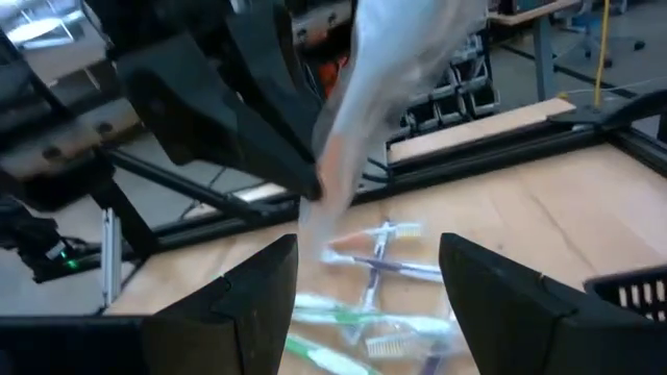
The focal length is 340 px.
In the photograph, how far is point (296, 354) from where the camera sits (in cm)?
31.0

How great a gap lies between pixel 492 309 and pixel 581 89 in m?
3.062

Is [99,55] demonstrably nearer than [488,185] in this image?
Yes

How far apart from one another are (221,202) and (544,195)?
17.44 inches

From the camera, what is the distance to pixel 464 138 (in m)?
0.541

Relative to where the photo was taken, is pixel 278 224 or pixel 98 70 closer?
pixel 98 70

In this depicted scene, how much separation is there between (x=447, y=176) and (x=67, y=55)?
0.428 metres

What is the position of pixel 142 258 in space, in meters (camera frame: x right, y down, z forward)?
(-0.340, 0.122, 0.589)

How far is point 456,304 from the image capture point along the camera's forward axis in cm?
9.4

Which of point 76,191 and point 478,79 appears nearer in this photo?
point 76,191

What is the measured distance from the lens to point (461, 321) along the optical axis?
0.092 m

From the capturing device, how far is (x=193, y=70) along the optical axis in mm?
122

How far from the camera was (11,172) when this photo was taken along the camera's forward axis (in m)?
0.120

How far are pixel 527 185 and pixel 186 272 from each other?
1.597 feet

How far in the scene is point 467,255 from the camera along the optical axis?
0.287 ft

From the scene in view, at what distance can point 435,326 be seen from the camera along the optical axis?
0.284 metres

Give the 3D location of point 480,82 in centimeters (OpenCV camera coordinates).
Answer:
(83.8, -61.3, 192.6)
